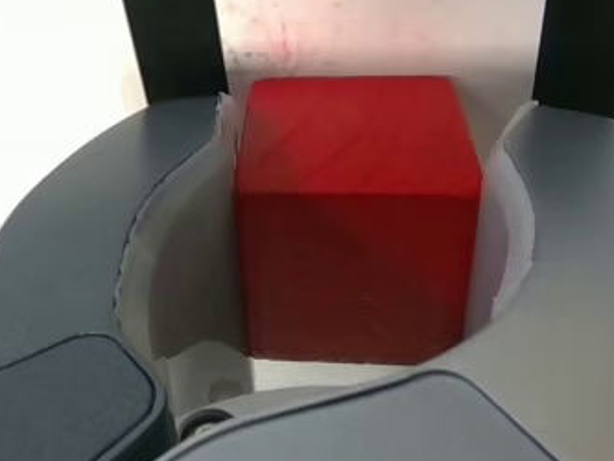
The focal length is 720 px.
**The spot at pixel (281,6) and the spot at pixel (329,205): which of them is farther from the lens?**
spot at pixel (281,6)

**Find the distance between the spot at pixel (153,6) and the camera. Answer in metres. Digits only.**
0.135

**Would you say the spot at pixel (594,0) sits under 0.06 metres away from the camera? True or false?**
False.

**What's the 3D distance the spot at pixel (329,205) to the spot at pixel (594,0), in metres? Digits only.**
0.065

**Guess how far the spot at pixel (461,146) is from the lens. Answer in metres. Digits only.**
0.121

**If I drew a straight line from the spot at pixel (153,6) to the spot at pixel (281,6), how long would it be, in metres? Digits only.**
0.025

